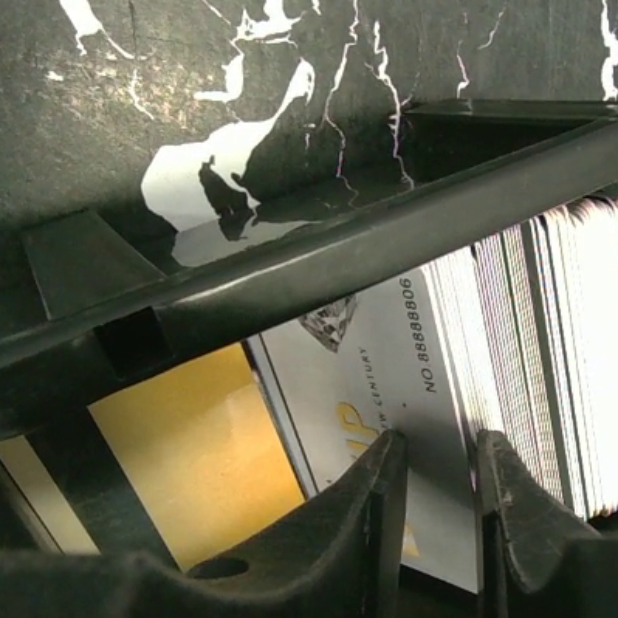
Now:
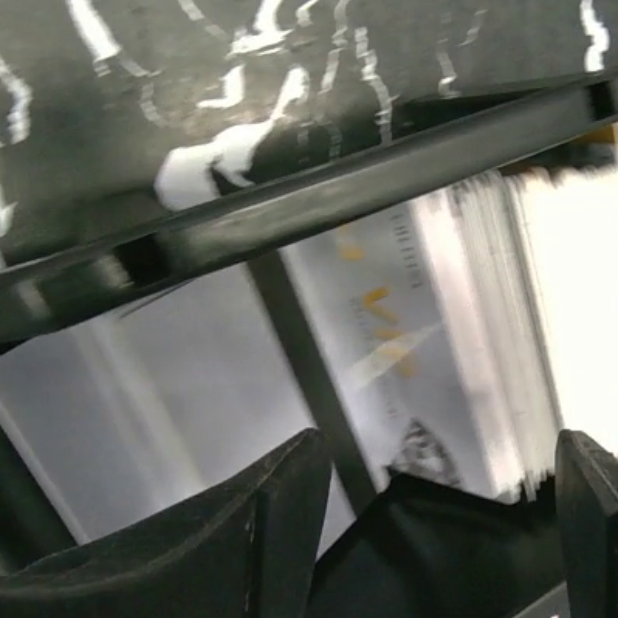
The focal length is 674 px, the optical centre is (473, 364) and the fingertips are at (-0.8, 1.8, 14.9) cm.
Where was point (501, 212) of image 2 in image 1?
[520, 255]
